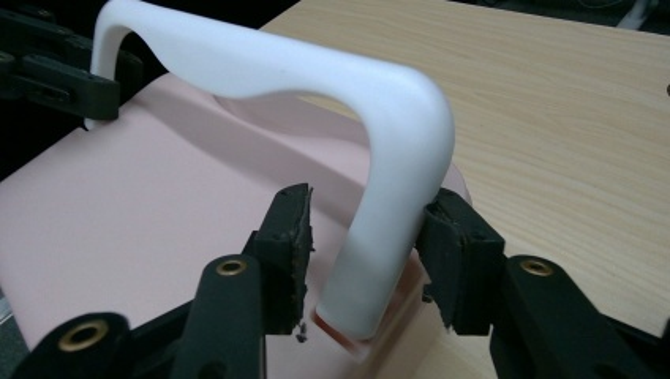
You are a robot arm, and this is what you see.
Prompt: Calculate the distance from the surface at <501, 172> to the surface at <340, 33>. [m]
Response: 0.322 meters

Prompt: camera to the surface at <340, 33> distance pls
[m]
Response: 0.500 meters

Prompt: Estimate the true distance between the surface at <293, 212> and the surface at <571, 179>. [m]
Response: 0.291 meters

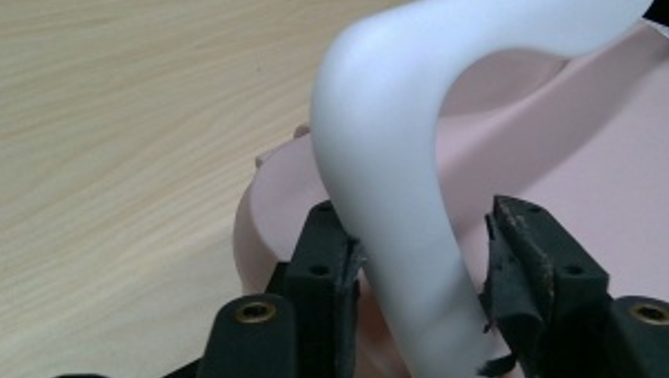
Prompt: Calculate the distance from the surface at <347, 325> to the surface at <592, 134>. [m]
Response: 0.147 meters

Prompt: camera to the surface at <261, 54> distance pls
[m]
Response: 0.389 meters

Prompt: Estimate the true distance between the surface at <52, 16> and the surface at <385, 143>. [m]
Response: 0.385 meters

